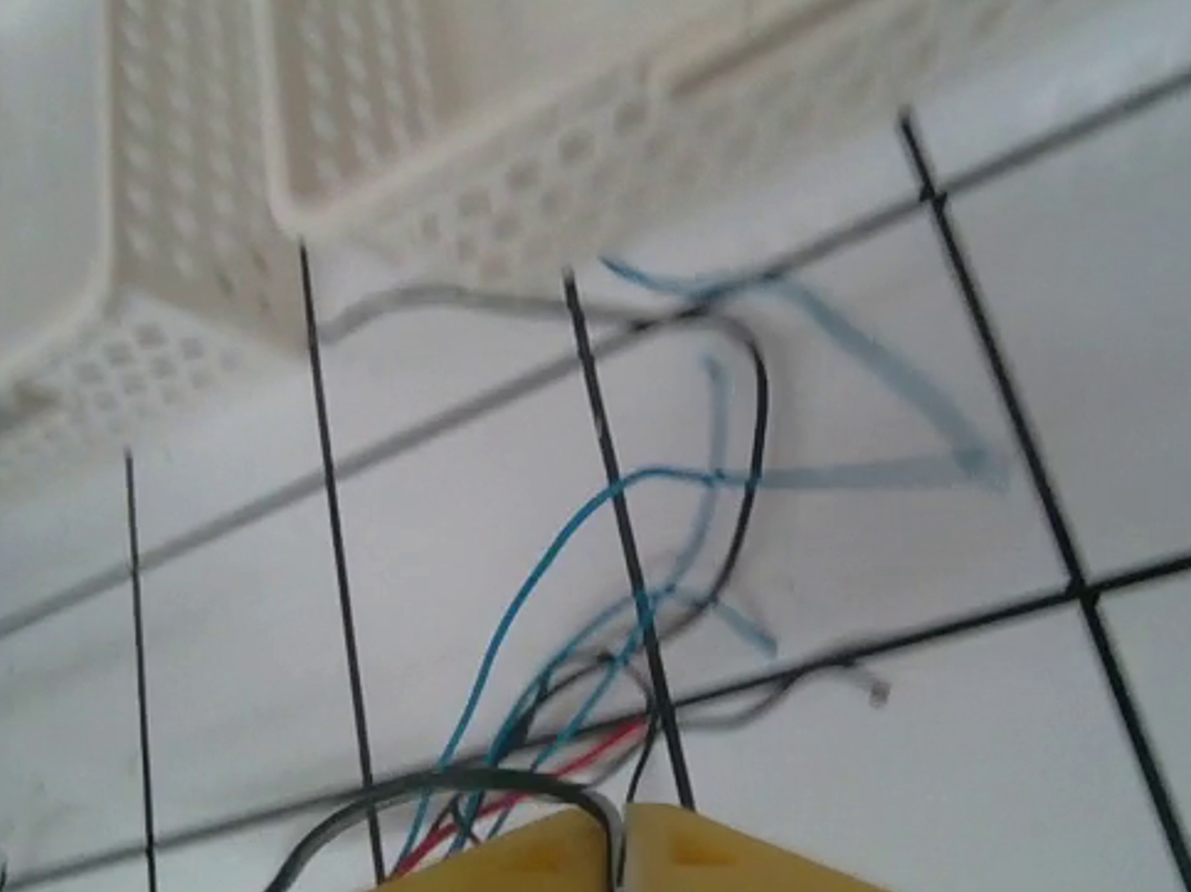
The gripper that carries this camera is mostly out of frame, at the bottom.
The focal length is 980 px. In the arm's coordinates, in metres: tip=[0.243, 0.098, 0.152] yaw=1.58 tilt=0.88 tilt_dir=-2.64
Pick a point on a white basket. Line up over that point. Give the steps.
White basket: at (440, 57)
Spot straight below the gripper: (941, 807)
Offset right in the picture ≈ -0.124 m
Offset up in the picture ≈ 0.231 m
Picture right, in the arm's axes = (cos(yaw), sin(yaw)) = (cos(1.58), sin(1.58)) = (-0.009, 1.000)
Picture up, in the arm's axes = (-sin(yaw), cos(yaw)) = (-1.000, -0.009)
Move = offset right × picture right + offset up × picture up = -0.124 × (-0.009, 1.000) + 0.231 × (-1.000, -0.009) = (-0.230, -0.126) m
Goal = tip + move = (0.243, 0.098) + (-0.230, -0.126) = (0.013, -0.028) m
Distance to move = √((-0.230)² + (-0.126)²) = 0.262 m
Lined up before the move (within 0.02 m)? 0.262 ≥ 0.02, so no
